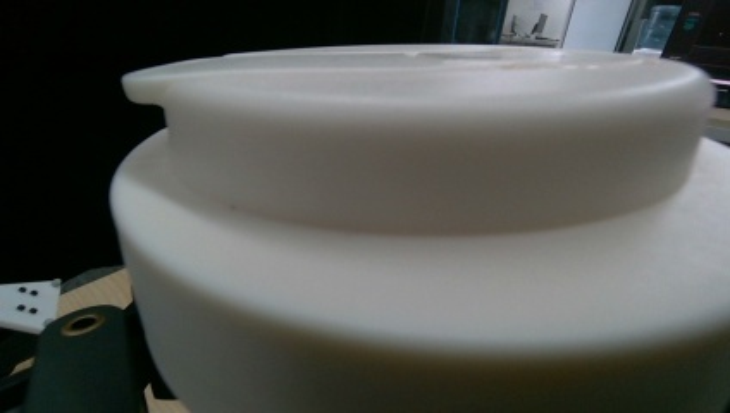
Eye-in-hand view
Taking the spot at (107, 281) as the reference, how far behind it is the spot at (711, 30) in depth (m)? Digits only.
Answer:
0.89
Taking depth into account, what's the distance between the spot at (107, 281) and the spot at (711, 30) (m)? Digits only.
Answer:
1.94
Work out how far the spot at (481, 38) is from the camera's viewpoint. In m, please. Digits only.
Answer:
1.82
